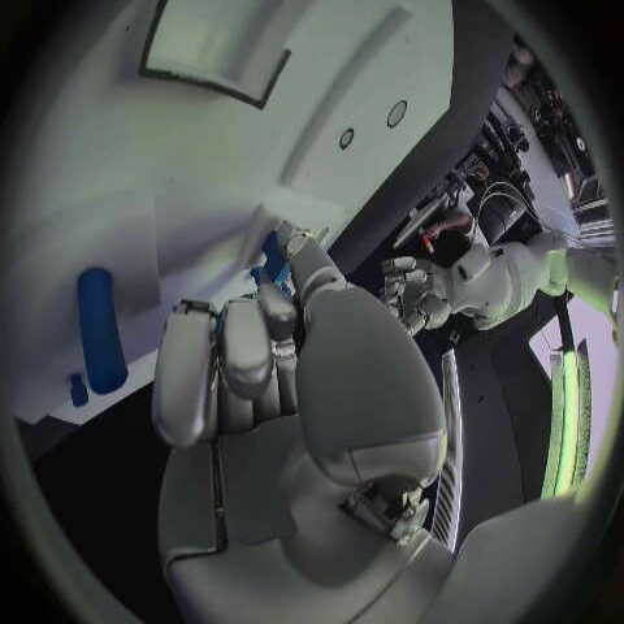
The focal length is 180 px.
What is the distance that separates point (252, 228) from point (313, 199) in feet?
0.169

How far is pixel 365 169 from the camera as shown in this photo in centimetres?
13.3

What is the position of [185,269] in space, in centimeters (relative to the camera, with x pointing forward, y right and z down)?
(9.4, -7.8, -2.1)

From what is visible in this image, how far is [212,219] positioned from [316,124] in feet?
0.229

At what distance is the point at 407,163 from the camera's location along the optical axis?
0.181 meters

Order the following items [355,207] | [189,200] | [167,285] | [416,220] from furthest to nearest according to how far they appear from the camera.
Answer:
[416,220] > [355,207] > [167,285] > [189,200]

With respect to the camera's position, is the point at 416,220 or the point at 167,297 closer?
the point at 167,297

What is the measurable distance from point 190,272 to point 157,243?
3.4cm

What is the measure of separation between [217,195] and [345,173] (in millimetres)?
97

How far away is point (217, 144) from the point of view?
0.176 feet

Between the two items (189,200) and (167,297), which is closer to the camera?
(189,200)

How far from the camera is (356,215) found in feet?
0.740

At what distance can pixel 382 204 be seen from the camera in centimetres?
25.4

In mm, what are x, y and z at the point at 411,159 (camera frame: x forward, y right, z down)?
(178, 141, -166)

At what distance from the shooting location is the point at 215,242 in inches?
3.84

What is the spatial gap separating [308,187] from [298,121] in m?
0.041

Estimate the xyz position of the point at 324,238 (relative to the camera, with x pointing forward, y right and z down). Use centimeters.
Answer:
(19.5, 2.0, -6.7)

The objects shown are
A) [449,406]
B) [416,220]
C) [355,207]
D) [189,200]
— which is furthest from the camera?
[449,406]

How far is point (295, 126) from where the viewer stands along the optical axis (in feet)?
0.230

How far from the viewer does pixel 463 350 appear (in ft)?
6.228

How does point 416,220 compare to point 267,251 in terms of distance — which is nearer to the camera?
point 267,251

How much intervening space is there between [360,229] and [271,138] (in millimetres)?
254

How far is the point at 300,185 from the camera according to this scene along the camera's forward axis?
101 mm
